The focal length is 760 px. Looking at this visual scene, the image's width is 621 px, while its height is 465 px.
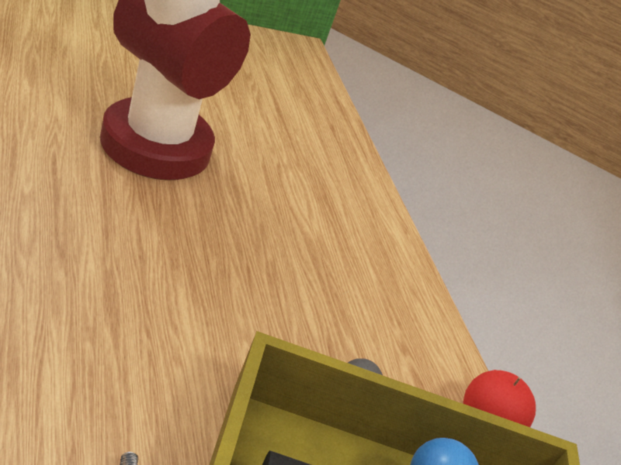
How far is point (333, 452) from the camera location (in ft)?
2.21

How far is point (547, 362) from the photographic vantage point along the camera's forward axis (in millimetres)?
2056

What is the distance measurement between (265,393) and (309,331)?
0.385ft

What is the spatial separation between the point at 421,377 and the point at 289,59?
0.67m

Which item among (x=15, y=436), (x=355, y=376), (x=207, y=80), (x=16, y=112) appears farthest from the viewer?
(x=16, y=112)

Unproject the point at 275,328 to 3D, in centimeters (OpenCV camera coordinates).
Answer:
(-3.5, 9.8, 77.2)

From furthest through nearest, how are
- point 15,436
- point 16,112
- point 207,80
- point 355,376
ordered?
point 16,112 > point 207,80 > point 355,376 > point 15,436

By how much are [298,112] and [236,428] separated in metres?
0.65

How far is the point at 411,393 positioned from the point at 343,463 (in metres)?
0.09

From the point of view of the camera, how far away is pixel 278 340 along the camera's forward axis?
0.65 metres

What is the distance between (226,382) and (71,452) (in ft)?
0.51

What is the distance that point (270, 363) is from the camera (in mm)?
659

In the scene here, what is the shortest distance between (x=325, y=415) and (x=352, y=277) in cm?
22.3

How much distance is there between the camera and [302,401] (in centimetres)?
68.1

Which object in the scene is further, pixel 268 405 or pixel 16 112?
pixel 16 112

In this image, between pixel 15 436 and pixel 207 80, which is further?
pixel 207 80

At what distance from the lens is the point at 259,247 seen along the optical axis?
863 mm

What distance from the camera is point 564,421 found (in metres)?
1.90

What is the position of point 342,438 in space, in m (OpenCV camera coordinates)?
(0.029, 0.186, 0.687)

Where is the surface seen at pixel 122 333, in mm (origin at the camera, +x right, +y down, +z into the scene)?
(-174, 94, 704)

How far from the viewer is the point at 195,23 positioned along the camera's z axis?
2.597 feet

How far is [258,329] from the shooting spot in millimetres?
763
